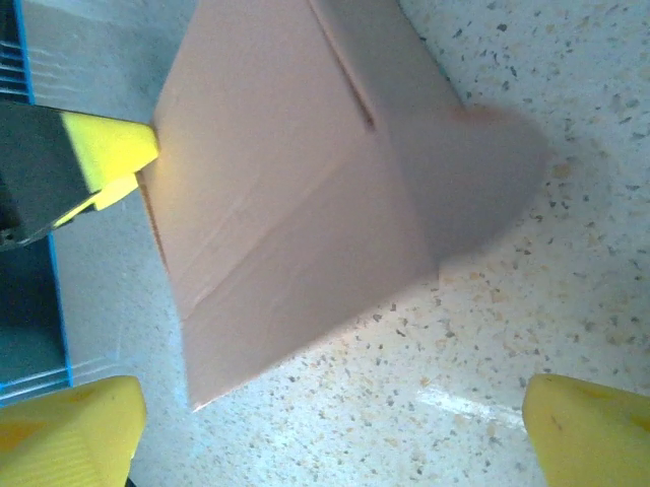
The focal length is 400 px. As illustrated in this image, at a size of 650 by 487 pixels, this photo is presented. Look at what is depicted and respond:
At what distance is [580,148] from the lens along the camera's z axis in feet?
0.339

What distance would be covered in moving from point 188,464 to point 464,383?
0.893ft

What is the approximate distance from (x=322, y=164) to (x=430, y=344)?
76 millimetres

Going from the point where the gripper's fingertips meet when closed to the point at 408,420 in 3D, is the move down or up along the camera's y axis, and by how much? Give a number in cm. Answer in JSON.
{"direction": "down", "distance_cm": 3.3}

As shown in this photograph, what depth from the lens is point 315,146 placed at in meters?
0.113

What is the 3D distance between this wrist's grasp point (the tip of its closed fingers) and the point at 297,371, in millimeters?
113

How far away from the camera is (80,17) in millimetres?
386

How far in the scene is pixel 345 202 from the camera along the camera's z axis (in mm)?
106

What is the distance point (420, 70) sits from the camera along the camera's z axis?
12.0cm

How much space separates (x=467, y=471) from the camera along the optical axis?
0.451 ft

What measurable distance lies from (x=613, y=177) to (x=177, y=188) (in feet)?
0.544

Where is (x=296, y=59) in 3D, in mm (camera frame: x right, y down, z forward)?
(-9, -55, 115)

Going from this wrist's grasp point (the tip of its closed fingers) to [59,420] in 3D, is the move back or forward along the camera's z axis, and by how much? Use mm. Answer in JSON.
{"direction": "back", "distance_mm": 24}

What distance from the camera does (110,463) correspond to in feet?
0.267

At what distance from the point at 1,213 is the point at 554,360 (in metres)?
0.222

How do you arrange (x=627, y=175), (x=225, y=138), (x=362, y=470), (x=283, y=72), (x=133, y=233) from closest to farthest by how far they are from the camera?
(x=627, y=175) → (x=283, y=72) → (x=225, y=138) → (x=362, y=470) → (x=133, y=233)

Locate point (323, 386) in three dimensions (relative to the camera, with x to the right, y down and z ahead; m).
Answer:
(-0.001, 0.065, 0.187)

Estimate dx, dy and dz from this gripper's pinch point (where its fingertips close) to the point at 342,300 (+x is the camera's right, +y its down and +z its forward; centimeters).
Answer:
(0.3, -2.0, 1.6)

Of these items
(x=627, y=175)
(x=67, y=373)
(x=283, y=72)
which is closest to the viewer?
(x=627, y=175)

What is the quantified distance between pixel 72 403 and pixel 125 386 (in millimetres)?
12

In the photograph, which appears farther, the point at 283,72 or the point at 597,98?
the point at 283,72

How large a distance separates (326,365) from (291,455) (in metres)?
0.066

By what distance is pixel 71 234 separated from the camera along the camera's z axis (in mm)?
515

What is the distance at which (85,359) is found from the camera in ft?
1.765

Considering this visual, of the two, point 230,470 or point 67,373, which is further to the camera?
point 67,373

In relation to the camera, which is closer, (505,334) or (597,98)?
(597,98)

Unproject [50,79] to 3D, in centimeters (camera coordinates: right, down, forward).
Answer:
(-35.5, -21.6, 50.6)
